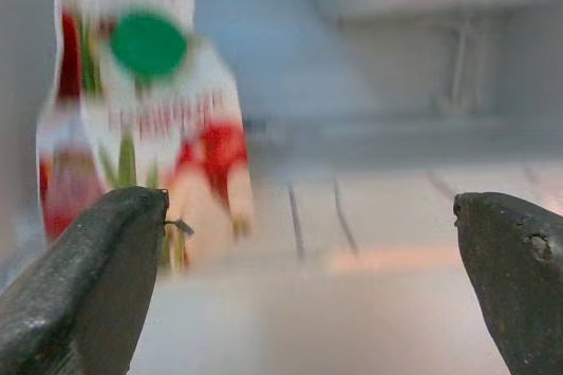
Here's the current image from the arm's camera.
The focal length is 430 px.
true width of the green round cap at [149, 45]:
27mm
